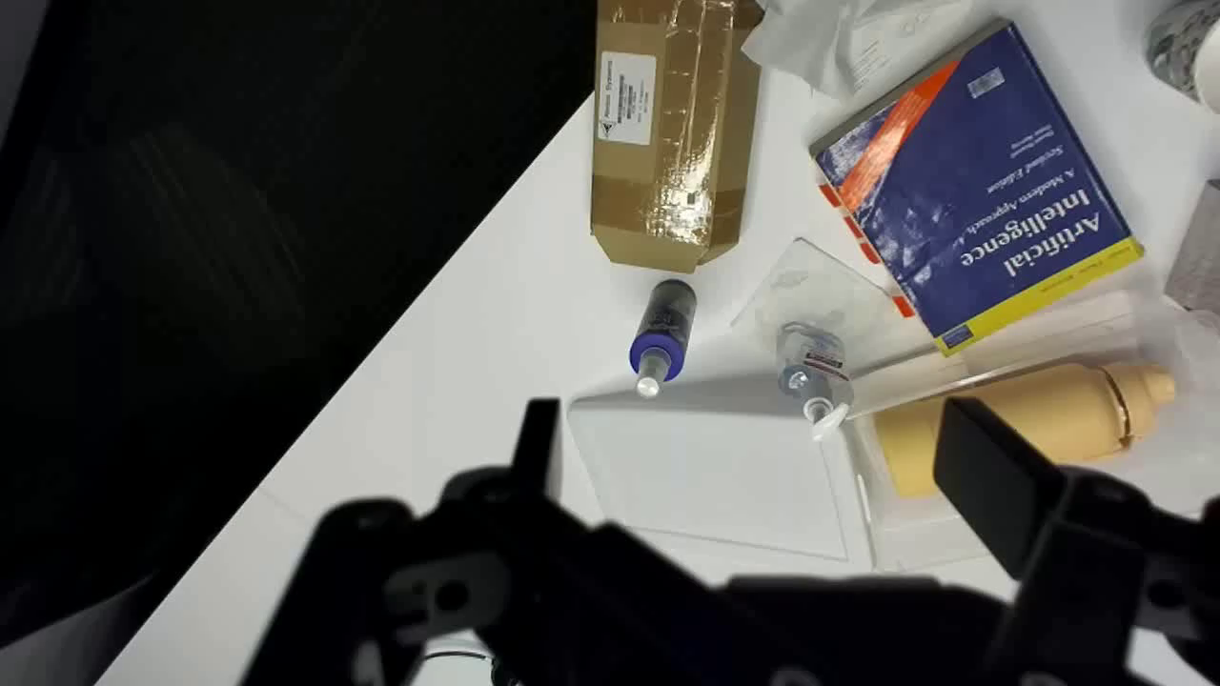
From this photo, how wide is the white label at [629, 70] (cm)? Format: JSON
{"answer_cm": 5}
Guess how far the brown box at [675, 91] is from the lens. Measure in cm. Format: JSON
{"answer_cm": 61}
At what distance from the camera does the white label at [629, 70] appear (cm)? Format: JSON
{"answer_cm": 62}
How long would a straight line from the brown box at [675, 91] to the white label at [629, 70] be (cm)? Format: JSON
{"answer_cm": 5}
